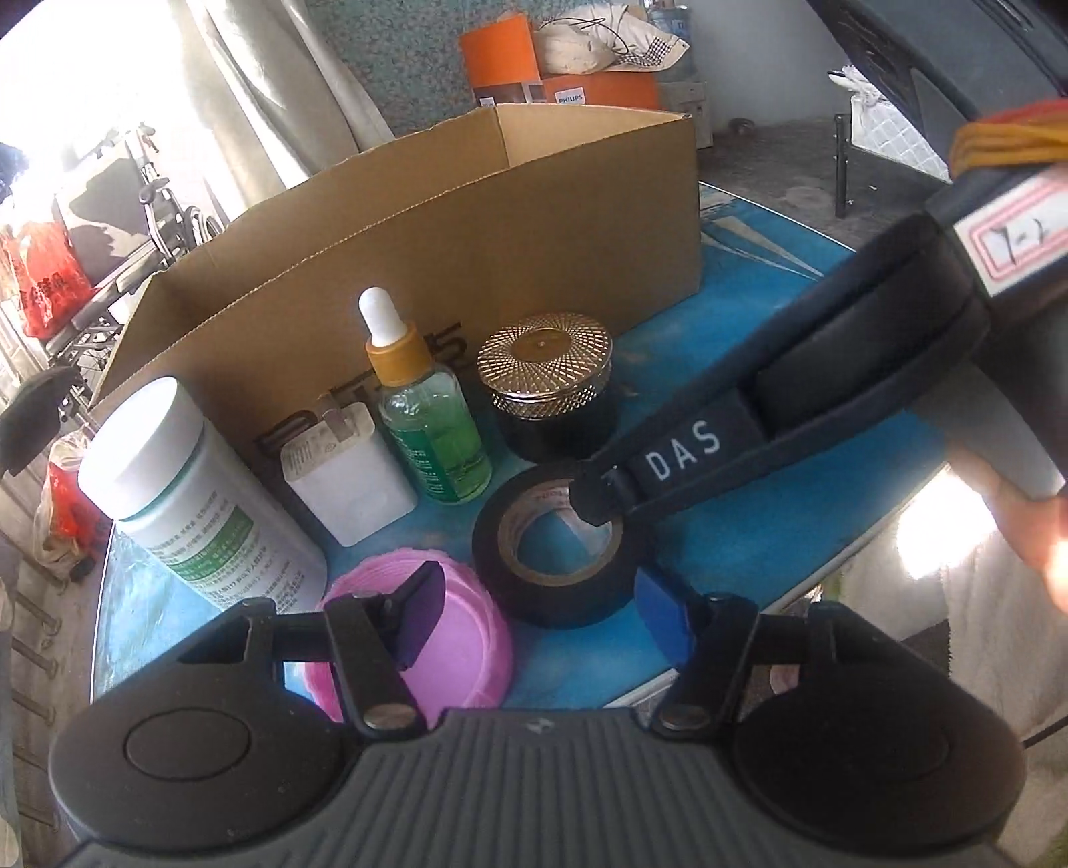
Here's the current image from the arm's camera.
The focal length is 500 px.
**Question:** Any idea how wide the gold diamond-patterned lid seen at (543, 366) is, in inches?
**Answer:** around 2 inches

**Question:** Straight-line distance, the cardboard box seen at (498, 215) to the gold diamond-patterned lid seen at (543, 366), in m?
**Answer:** around 0.07 meters

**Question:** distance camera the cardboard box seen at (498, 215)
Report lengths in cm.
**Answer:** around 19 centimeters

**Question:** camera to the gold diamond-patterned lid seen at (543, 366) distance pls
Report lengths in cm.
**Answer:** around 20 centimeters

